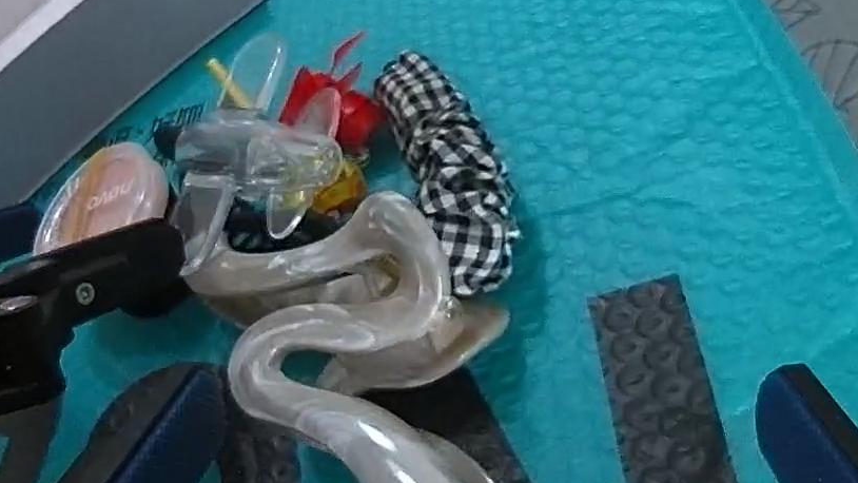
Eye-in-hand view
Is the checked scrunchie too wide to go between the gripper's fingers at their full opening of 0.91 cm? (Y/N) Y
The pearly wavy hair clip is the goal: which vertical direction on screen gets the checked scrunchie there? down
